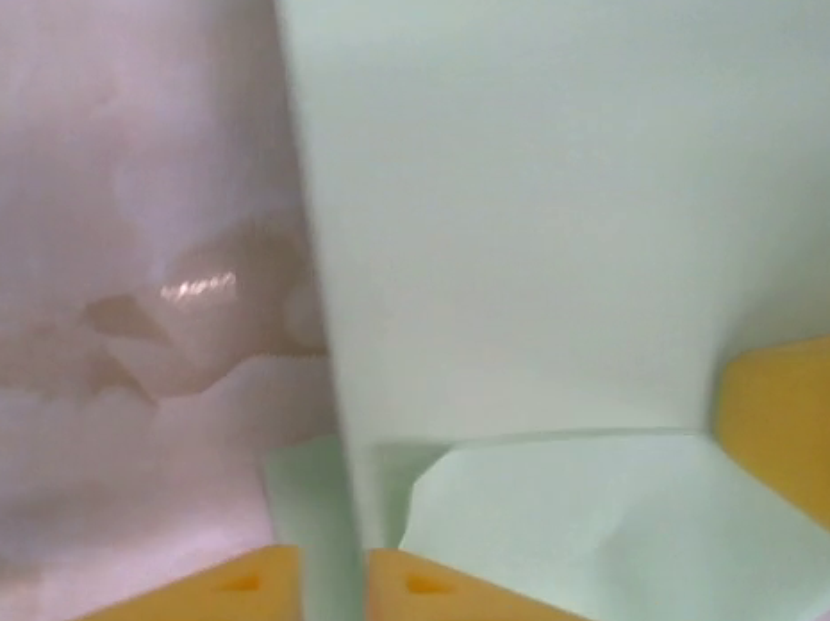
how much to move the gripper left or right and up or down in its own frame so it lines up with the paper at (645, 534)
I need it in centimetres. right by 5.8; down by 2.1
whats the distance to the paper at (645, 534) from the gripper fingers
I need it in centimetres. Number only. 6.9
